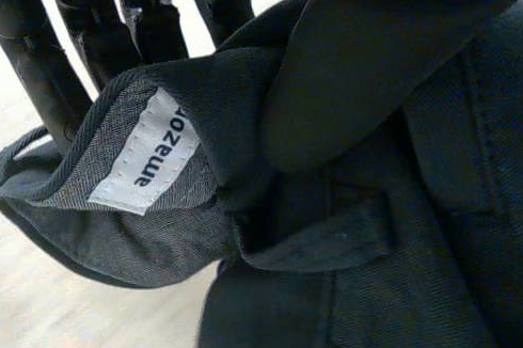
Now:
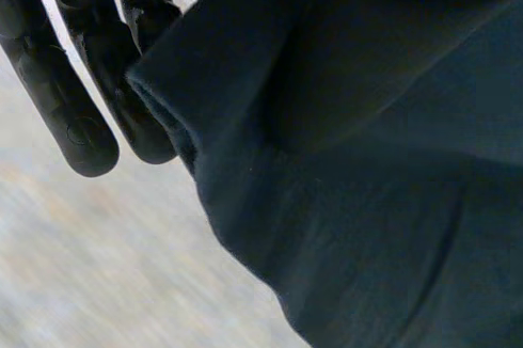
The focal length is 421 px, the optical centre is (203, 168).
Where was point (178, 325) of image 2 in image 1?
out of view
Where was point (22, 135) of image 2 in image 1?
out of view
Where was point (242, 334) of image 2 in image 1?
out of view
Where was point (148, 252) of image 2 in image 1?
out of view
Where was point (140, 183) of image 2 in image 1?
out of view
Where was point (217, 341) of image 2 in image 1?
out of view
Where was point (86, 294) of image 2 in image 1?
out of view
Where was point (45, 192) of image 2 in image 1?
out of view
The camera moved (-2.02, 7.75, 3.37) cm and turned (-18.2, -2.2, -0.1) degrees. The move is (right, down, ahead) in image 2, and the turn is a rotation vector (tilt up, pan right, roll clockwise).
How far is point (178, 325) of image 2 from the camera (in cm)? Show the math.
Same point in image 1: out of view, so can't triangulate
Depth by eye ≈ 57.8 cm
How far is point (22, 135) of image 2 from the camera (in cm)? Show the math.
Same point in image 1: out of view, so can't triangulate
Depth by eye ≈ 60.5 cm
